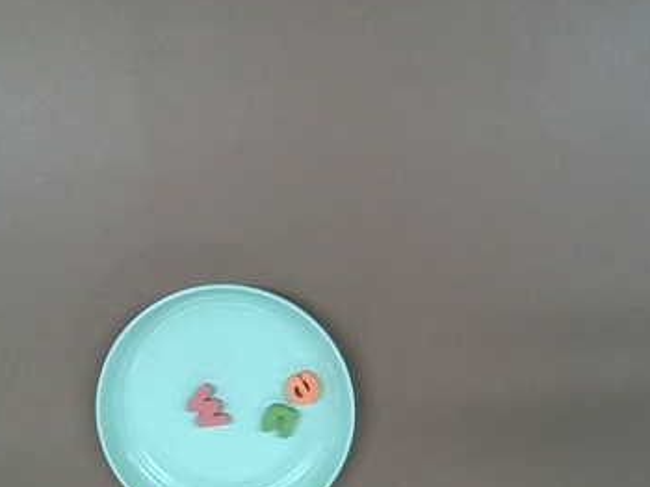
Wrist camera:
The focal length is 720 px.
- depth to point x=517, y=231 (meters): 0.558
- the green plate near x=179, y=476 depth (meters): 0.561
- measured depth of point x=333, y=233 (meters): 0.554
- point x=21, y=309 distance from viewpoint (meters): 0.553
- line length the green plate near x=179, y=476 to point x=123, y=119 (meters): 0.283
